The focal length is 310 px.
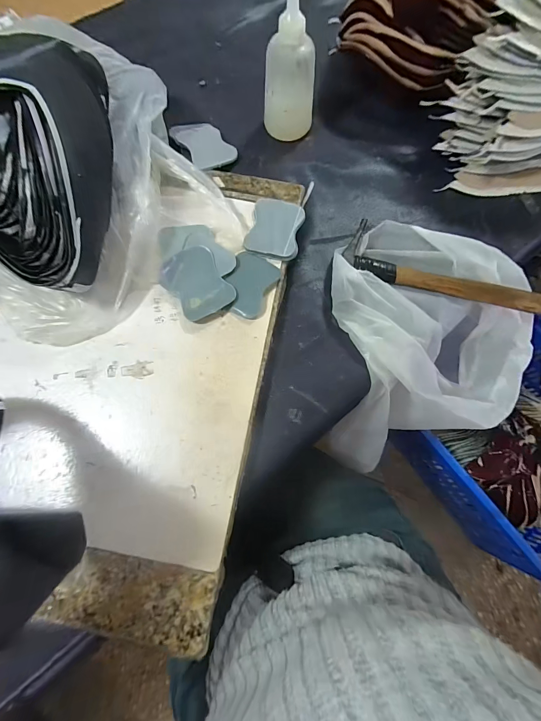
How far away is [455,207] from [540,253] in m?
0.118

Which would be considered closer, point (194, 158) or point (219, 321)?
point (219, 321)

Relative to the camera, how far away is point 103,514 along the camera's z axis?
0.920 feet

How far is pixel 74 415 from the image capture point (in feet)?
1.002

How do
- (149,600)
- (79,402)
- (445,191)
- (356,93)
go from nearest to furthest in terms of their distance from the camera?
1. (149,600)
2. (79,402)
3. (445,191)
4. (356,93)

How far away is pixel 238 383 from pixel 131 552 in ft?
0.569

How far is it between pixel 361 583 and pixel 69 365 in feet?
1.139

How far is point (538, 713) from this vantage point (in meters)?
0.130

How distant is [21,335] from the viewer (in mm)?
317

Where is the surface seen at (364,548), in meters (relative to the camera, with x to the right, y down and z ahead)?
(0.107, 0.215, 0.359)

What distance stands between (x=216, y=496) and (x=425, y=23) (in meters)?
0.589

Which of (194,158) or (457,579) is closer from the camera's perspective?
(194,158)

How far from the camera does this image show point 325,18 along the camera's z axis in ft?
1.565

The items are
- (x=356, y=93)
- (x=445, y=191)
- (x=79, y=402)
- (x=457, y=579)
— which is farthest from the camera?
(x=457, y=579)

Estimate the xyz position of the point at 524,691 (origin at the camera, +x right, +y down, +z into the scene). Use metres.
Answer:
(0.114, 0.149, 0.141)

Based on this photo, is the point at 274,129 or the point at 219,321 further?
the point at 274,129

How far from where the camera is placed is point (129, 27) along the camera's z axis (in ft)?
1.577

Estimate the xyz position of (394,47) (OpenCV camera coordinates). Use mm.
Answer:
(156, -392, 392)

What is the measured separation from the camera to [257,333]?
1.096 ft

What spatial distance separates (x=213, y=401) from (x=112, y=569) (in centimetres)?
16.4

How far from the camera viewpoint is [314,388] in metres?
0.334

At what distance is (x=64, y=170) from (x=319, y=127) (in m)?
0.336

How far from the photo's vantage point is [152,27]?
48.3cm
